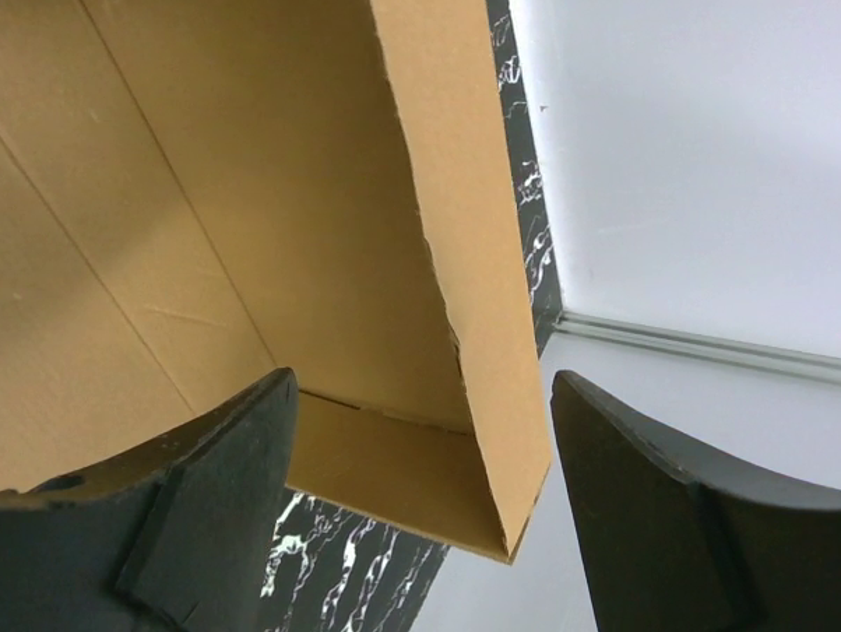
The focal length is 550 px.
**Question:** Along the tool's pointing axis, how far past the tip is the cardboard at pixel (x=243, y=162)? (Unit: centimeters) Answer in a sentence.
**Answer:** The forward distance from the fingertips along the gripper's pointing direction to the cardboard at pixel (x=243, y=162) is 11.9 centimeters.

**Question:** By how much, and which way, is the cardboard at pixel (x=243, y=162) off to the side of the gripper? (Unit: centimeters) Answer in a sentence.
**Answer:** Taken left-right from the claw, the cardboard at pixel (x=243, y=162) is located 7.8 centimeters to the left.

